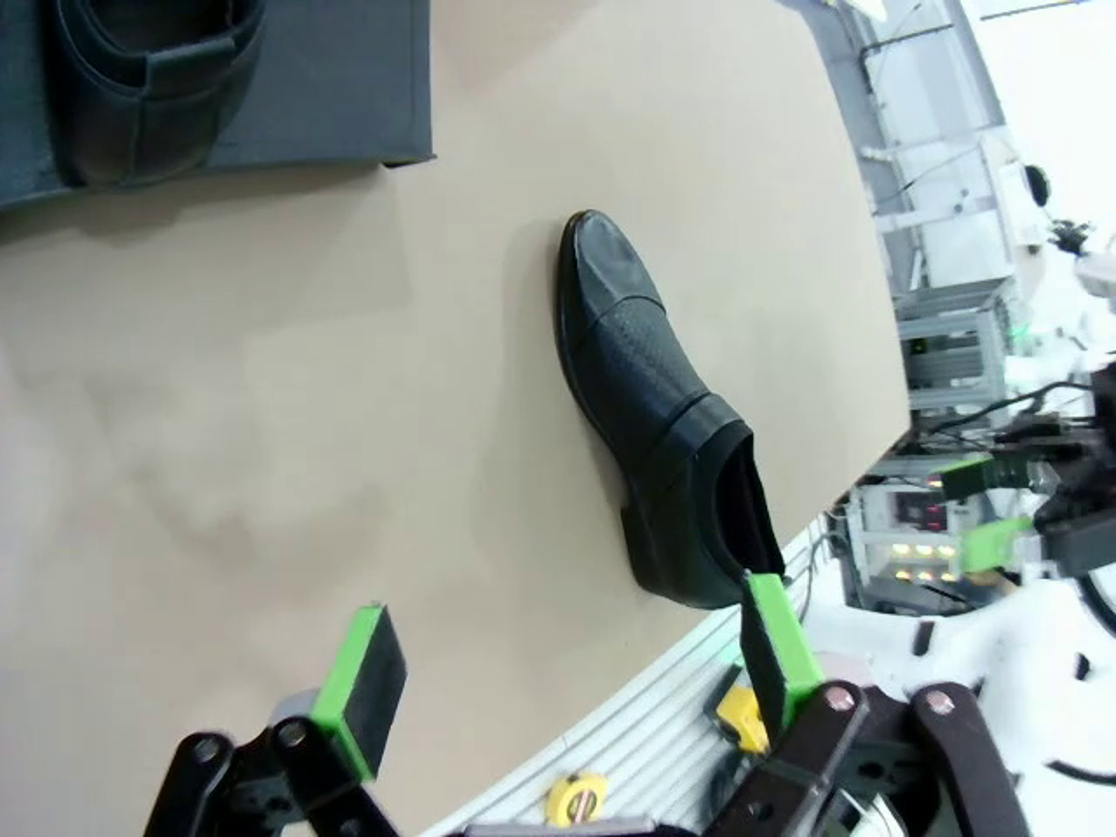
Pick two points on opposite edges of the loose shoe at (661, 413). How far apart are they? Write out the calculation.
Physical span ≈ 26.6 cm
Endpoints: (592, 212), (728, 606)
Span in the image = sqrt((728 - 592)^2 + (606 - 212)^2) = 417 px
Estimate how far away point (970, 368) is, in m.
2.335
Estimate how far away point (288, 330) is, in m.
0.293
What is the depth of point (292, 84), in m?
0.225
